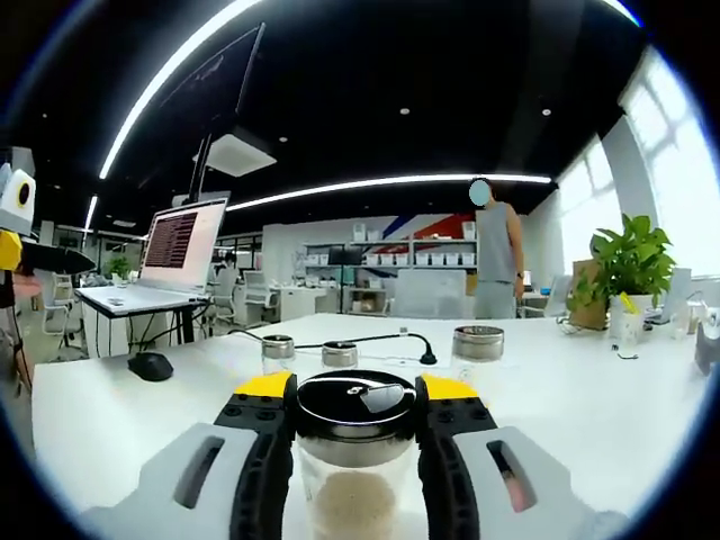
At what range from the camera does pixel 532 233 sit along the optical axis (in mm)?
4051

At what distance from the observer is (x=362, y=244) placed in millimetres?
5531

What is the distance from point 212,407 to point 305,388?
0.248m

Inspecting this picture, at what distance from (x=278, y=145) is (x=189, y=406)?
3344mm

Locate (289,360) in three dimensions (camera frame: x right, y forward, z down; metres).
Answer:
(-0.090, 0.289, 0.121)

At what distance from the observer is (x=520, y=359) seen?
0.404m

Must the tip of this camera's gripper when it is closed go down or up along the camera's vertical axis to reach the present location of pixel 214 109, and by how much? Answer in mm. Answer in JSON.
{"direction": "up", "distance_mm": 423}

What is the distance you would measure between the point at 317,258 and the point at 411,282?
13.647ft

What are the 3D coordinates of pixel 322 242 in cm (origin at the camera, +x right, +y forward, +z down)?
(-83.6, 555.3, -63.2)

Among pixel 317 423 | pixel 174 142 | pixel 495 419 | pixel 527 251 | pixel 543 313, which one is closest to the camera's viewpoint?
pixel 317 423

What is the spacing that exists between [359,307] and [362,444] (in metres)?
5.423

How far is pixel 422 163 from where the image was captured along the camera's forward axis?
3.435m

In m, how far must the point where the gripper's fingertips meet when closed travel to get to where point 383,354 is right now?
0.420

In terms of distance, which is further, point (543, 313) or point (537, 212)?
point (537, 212)

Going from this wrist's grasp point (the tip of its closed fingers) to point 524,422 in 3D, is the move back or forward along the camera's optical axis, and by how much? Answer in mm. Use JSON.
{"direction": "forward", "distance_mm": 59}

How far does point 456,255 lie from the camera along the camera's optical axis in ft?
15.610

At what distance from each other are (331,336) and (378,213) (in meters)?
5.394

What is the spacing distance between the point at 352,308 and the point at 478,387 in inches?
209.36

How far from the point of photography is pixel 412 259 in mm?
5070

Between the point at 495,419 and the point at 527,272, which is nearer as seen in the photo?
the point at 495,419

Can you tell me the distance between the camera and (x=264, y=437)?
0.053 m

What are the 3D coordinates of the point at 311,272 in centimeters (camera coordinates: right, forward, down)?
(-108.0, 543.4, 8.5)

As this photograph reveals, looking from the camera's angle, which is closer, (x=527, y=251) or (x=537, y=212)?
(x=537, y=212)

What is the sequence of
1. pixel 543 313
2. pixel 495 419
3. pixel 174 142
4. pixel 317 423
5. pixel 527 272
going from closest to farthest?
pixel 317 423 → pixel 495 419 → pixel 174 142 → pixel 543 313 → pixel 527 272

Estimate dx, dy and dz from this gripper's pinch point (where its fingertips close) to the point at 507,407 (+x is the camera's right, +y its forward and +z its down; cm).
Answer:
(19.2, 10.4, 13.2)

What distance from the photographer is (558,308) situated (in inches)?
64.53

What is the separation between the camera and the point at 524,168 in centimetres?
301.4
